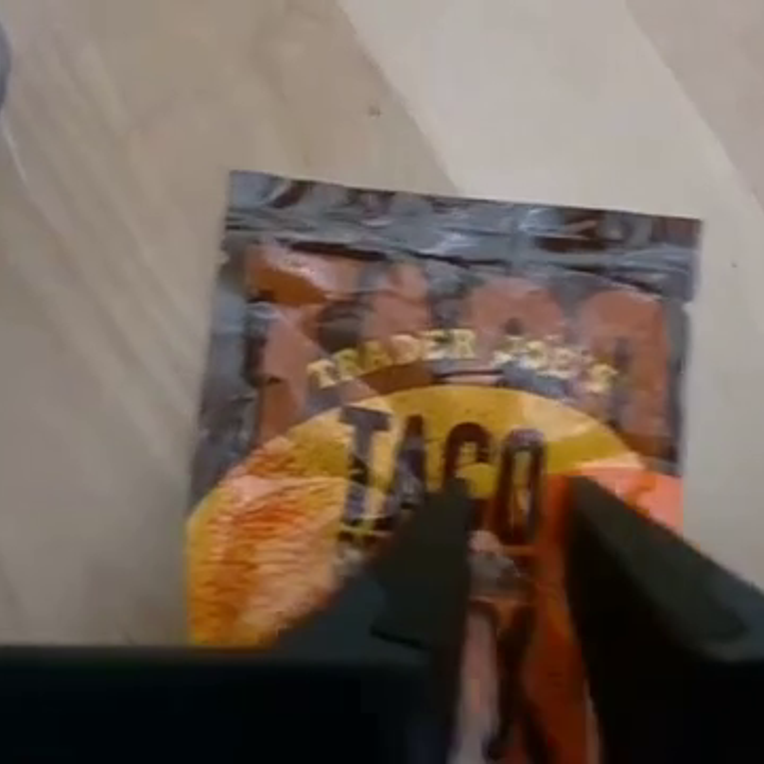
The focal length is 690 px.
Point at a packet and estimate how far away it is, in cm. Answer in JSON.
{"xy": [448, 332], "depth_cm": 11.4}
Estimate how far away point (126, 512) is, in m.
0.106
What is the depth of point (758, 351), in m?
0.117
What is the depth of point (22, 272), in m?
0.111
